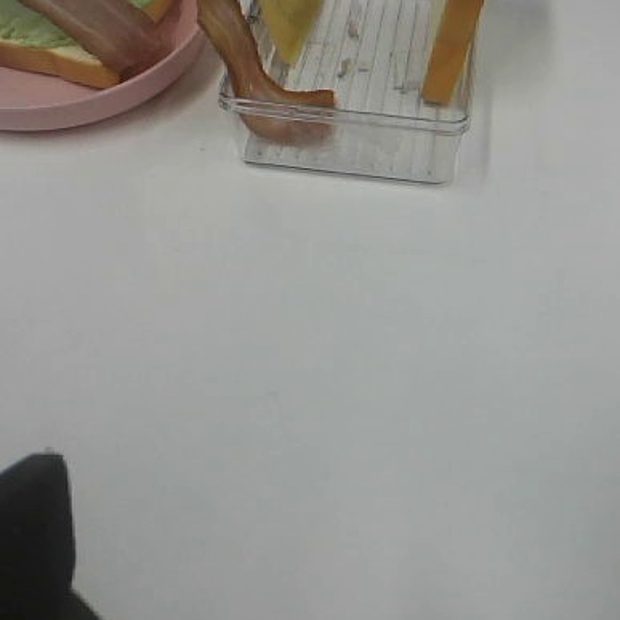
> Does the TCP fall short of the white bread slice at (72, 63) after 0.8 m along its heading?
Nope
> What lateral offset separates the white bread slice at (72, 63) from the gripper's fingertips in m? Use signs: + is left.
0.156
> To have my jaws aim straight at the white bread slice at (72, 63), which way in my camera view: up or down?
up
